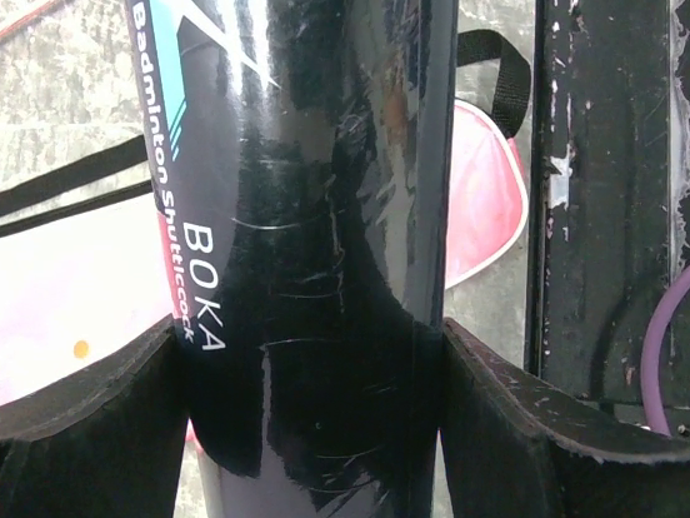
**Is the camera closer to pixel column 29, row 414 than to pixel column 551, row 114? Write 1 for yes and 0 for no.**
1

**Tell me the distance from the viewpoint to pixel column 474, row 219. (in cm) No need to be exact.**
29 centimetres.

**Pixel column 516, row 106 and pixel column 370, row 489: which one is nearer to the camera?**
Pixel column 370, row 489.

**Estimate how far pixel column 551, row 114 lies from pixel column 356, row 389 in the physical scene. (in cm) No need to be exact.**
26 centimetres.

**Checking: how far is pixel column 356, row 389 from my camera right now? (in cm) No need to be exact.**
11 centimetres.

